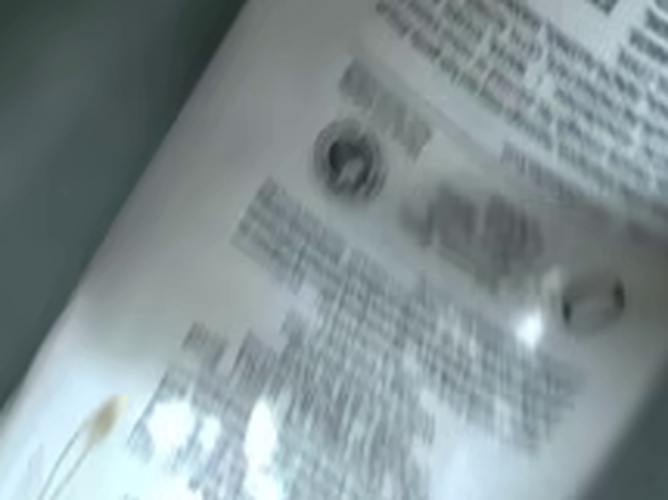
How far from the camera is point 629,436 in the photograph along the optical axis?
13.4 cm

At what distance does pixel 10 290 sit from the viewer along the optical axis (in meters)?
0.150

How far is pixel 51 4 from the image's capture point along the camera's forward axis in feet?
0.430

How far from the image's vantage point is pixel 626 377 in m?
0.131

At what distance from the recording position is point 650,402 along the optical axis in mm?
132

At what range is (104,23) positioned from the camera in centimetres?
13.2

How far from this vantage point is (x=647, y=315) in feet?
0.421

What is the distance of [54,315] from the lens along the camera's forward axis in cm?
14.9
